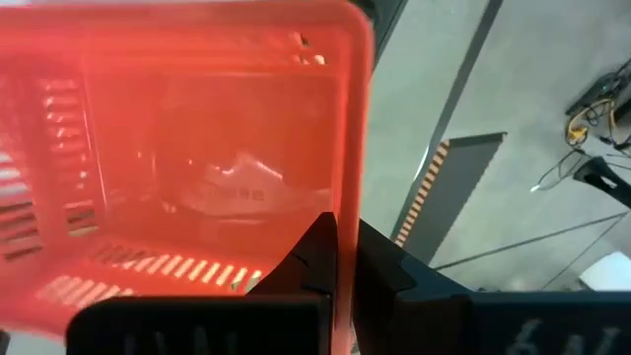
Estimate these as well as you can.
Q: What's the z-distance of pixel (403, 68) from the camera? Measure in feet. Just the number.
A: 4.2
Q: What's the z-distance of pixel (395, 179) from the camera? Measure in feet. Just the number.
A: 5.4
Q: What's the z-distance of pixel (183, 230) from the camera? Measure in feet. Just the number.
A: 0.6
